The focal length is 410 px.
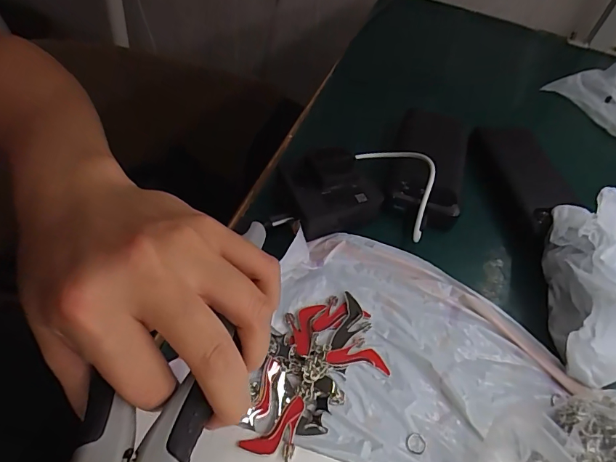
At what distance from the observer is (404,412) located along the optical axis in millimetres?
280

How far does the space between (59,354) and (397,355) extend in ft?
0.73

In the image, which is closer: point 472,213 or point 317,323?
point 317,323

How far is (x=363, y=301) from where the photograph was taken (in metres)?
0.33

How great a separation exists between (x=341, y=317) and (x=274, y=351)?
2.33 inches

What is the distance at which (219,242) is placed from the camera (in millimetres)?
179

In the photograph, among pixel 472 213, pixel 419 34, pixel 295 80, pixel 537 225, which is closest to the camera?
pixel 537 225

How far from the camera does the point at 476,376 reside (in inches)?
11.88

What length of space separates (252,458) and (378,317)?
13.5 cm

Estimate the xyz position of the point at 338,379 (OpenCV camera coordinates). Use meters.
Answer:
(0.022, 0.104, 0.288)

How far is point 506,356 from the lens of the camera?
1.024 feet

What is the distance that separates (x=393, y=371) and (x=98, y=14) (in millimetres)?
1038

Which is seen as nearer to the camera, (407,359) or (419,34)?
(407,359)

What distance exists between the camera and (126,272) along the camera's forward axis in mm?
146

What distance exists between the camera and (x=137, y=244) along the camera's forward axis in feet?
0.50

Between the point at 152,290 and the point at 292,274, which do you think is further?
the point at 292,274

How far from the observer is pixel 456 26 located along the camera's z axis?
73.7 cm

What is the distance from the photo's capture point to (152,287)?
150mm

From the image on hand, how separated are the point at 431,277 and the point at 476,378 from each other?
0.272 ft

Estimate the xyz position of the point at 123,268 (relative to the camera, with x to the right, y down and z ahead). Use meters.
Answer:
(-0.065, 0.013, 0.146)

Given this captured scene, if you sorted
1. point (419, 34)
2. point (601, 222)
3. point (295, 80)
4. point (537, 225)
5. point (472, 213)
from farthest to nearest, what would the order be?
1. point (295, 80)
2. point (419, 34)
3. point (472, 213)
4. point (537, 225)
5. point (601, 222)

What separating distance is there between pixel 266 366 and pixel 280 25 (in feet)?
3.18

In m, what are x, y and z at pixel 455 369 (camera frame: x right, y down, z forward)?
(0.107, 0.101, 0.300)
